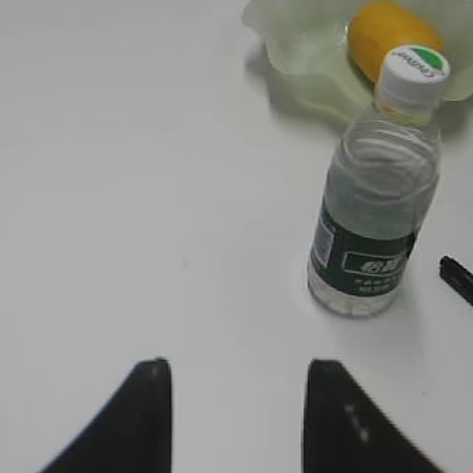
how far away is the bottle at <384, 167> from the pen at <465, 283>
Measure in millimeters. approx 134 millimeters
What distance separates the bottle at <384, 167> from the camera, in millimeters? 336 millimeters, roughly.
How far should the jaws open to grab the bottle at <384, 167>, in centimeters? It's about 5.3 centimeters across.
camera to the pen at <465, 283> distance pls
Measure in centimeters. The depth is 42.8 centimeters.
